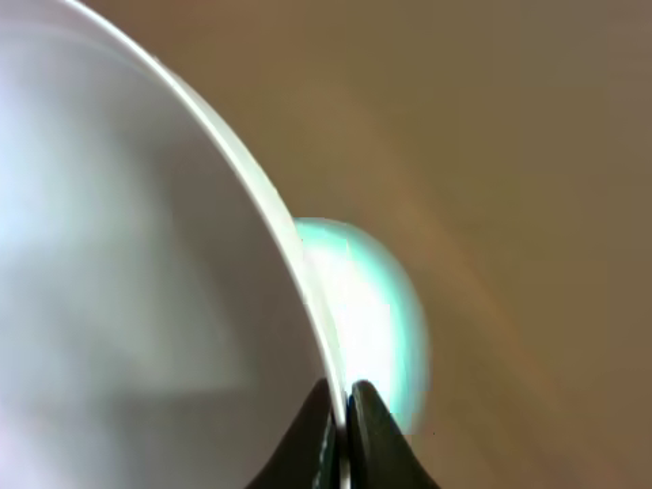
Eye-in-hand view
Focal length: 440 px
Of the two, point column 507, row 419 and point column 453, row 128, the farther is point column 507, row 419.
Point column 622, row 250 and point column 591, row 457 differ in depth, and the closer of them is point column 622, row 250.
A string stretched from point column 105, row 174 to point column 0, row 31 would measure 45 millimetres.
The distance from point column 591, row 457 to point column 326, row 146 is 586 millimetres.
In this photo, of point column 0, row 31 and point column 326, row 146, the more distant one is point column 326, row 146.
